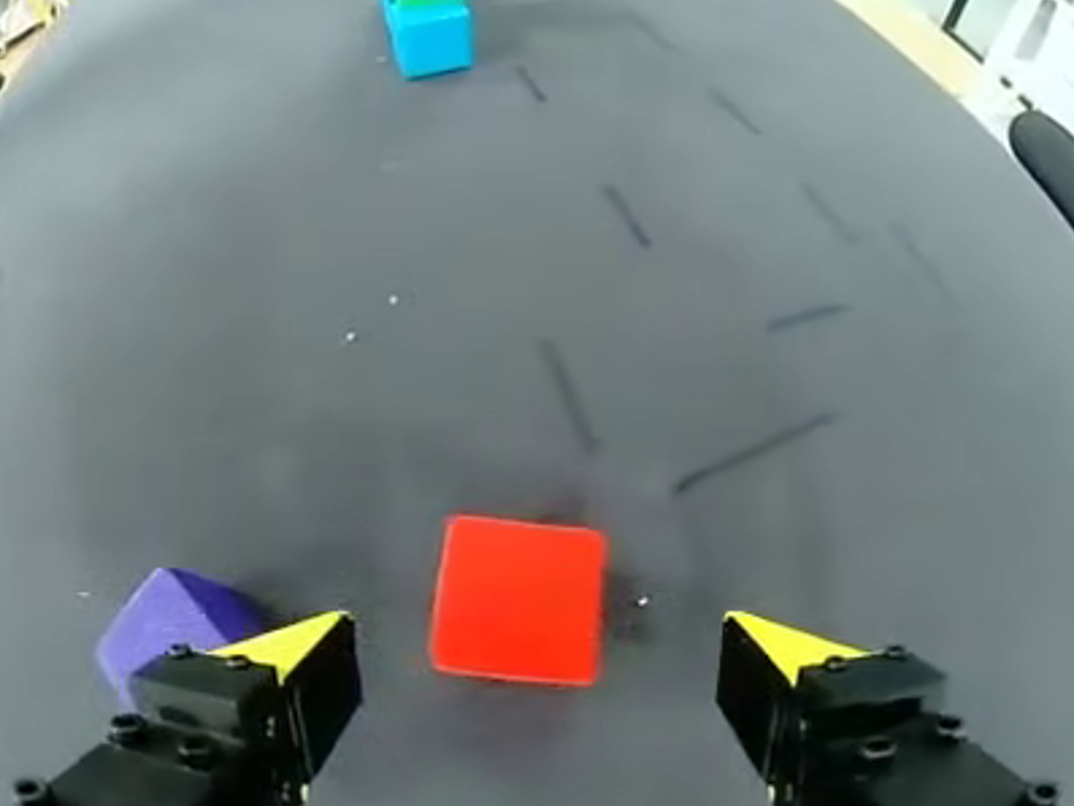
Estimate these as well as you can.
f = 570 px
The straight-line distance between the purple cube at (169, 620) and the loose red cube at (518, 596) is 74 millimetres.
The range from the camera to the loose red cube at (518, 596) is 102 millimetres.
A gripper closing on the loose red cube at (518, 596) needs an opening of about 32 millimetres.
